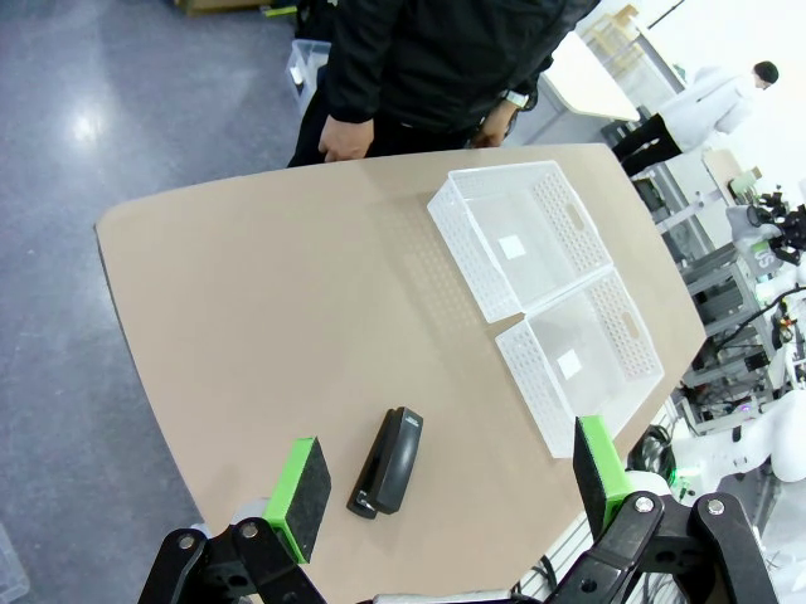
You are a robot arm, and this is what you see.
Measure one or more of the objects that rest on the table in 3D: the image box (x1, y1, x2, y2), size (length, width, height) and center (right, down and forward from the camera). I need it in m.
- black stapler: [348, 406, 423, 520], [0.115, 0.037, 0.055], [-0.018, 0.162, 0.442] m

